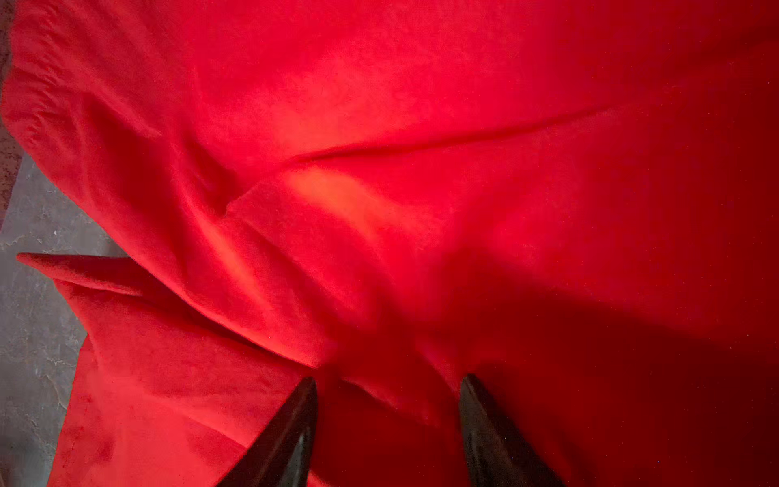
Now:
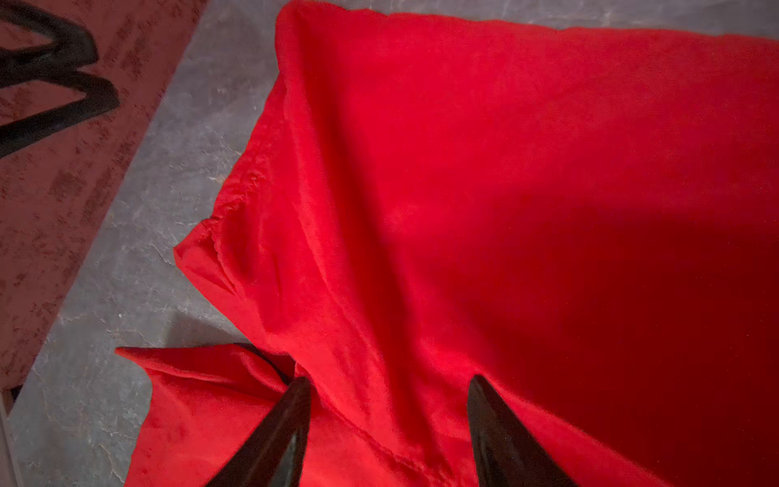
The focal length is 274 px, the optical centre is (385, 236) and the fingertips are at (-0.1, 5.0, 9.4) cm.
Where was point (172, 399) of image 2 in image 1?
[83, 313]
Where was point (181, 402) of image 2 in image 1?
[91, 315]
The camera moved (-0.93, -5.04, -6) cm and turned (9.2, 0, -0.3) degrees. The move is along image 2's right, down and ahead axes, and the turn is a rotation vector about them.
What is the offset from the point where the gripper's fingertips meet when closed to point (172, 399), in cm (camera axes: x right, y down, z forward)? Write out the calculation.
In image 1: (83, 313)
Lens distortion: small
Corrected for the turn = (83, 313) rotated by (-9.2, 0, 0.3) degrees = (64, 361)
Parallax in x = 64 - 172 = -108 px
Pixels from centre = 64 - 385 = -321 px
Depth = (focal length · move right - pixels from centre · move ahead) / parallax = (274 · (-0.93) - (-321) · (-6)) / (-108) = (-254.82 - 1926) / (-108) = -2180.82 / (-108) = 20.2 cm
Right of the camera ≈ -15.8 cm
Down from the camera ≈ 11.3 cm
Offset = (right, down, depth) - fingertips = (-15.8, 11.3, 20.2) - (-0.1, 5.0, 9.4) = (-15.7, 6.3, 10.8) cm
Would closing now pinch that exact spot? no
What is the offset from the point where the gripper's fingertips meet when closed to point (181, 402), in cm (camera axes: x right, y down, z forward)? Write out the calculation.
In image 1: (91, 315)
Lens distortion: small
Corrected for the turn = (91, 315) rotated by (-9.2, 0, 0.3) degrees = (72, 364)
Parallax in x = 72 - 181 = -109 px
Pixels from centre = 72 - 385 = -313 px
Depth = (focal length · move right - pixels from centre · move ahead) / parallax = (274 · (-0.93) - (-313) · (-6)) / (-109) = (-254.82 - 1878) / (-109) = -2132.82 / (-109) = 19.6 cm
Right of the camera ≈ -14.6 cm
Down from the camera ≈ 11.2 cm
Offset = (right, down, depth) - fingertips = (-14.6, 11.2, 19.6) - (-0.1, 5.0, 9.4) = (-14.5, 6.2, 10.2) cm
Would closing now pinch that exact spot? no
